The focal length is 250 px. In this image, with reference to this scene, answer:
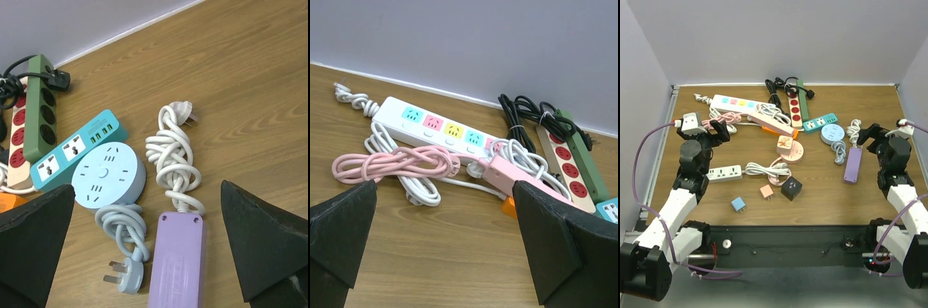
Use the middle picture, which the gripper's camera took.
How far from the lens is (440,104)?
22.47 inches

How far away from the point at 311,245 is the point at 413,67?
0.53 metres

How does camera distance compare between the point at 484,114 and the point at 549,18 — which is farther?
the point at 484,114

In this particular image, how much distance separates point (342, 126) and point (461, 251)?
300 mm

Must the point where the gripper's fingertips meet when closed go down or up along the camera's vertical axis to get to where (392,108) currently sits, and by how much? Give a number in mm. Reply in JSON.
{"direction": "up", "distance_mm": 103}

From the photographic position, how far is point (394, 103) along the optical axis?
1.561 ft

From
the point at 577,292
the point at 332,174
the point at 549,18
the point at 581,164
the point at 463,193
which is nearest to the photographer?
the point at 577,292

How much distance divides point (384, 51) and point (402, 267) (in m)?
0.43

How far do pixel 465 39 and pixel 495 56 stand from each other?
0.07m

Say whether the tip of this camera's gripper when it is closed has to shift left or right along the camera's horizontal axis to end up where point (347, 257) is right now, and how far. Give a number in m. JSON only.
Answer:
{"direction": "left", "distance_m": 0.040}

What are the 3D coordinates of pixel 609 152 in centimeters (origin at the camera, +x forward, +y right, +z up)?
(65.9, 37.5, 0.4)

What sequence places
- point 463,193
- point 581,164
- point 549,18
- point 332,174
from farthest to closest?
point 581,164
point 549,18
point 463,193
point 332,174

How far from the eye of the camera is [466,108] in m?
0.59

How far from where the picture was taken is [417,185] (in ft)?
1.21

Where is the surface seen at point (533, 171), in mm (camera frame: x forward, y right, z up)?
(450, 123, -31)

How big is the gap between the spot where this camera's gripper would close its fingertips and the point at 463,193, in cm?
28.9

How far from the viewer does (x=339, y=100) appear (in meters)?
0.47

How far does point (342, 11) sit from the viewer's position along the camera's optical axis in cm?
46.5

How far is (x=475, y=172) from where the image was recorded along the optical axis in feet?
1.40

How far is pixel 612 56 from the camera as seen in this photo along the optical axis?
1.787ft

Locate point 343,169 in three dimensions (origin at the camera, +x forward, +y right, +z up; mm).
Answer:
(374, -184, -24)

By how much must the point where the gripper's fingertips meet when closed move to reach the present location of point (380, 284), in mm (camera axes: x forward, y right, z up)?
(159, -93, -146)

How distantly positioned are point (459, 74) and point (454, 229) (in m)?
0.35

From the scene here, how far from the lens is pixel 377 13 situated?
0.47 metres

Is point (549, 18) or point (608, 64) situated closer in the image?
point (549, 18)

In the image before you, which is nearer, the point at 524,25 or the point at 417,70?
the point at 524,25

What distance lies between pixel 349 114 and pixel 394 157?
17.3 centimetres
